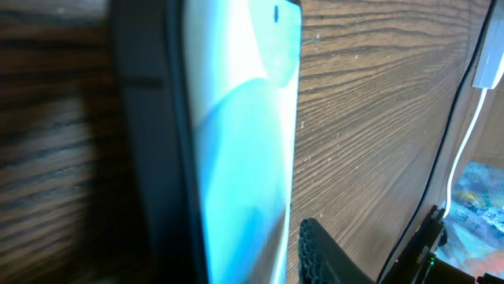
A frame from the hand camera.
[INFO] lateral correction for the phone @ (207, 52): left
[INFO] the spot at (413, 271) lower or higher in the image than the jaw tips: lower
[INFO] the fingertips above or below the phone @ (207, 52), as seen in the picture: below
